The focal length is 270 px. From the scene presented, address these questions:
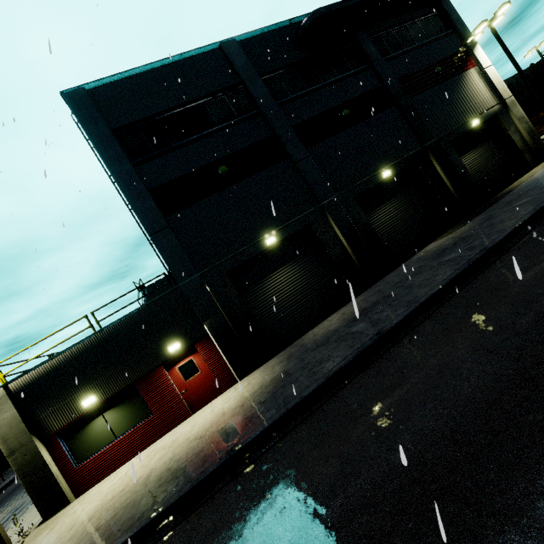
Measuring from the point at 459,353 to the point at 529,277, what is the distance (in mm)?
3068

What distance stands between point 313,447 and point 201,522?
2.59 m

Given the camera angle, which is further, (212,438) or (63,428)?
(63,428)

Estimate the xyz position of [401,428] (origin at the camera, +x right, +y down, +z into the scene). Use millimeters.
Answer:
(2165, 2619, 4543)

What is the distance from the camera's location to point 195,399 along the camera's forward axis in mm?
11484

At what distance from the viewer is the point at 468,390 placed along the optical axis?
447 centimetres

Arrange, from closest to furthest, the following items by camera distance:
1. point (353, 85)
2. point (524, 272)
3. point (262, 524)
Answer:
point (262, 524) → point (524, 272) → point (353, 85)

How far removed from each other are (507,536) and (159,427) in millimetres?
11382

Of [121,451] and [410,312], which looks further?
[121,451]

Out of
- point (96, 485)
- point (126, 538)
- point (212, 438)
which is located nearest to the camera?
point (126, 538)

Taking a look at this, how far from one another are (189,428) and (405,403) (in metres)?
7.88

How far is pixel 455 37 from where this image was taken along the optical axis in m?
18.5

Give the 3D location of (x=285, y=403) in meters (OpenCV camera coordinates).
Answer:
(0.35, 3.51, 7.27)

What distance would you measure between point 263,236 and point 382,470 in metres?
10.2

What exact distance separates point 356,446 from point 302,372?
385 centimetres

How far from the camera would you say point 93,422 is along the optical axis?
10586 mm

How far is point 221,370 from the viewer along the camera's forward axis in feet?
38.7

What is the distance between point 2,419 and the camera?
9.73 metres

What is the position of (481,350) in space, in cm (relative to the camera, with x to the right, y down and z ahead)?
(398, 149, 517)

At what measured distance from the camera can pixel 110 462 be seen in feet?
34.1

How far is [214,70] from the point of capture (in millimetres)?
14094

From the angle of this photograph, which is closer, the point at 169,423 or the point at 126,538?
the point at 126,538

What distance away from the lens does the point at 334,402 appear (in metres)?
6.45
